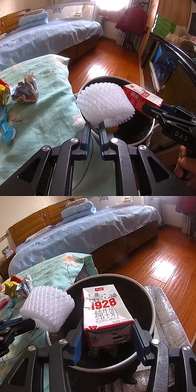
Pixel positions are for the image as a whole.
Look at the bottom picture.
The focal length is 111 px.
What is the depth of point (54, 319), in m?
0.12
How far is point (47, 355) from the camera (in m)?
0.06
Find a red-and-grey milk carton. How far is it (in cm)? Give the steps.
Position in the image: (106, 314)
Edges: (83, 318), (129, 312)
Size in the image = √((129 − 83)² + (318 − 312)²) = 46 px
True size ≈ 4.6 cm
Depth = focal length × true size / size in the image = 111 × 4.6 / 46 = 11.1 cm
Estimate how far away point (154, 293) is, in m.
0.47
